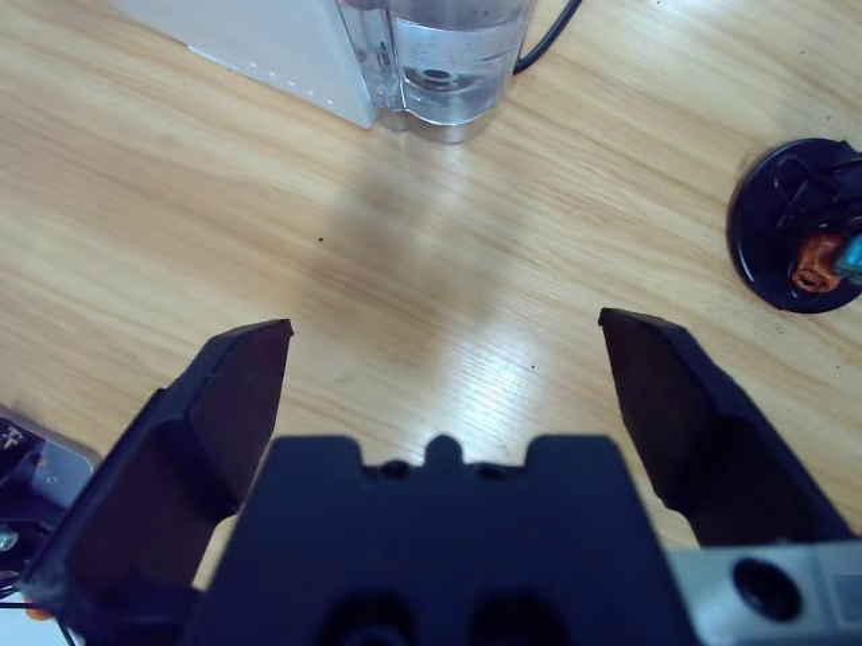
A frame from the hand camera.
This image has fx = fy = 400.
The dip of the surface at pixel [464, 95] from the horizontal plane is 89 deg.
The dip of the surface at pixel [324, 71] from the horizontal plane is 90 deg.
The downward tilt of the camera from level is 87 deg.
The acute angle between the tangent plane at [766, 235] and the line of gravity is 80 deg.
